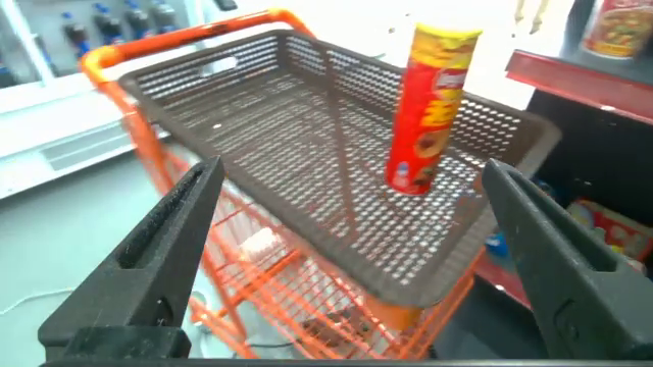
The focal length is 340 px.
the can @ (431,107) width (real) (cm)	6.0
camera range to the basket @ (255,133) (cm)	52.7
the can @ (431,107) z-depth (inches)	13.5
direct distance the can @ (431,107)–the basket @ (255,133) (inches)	11.3
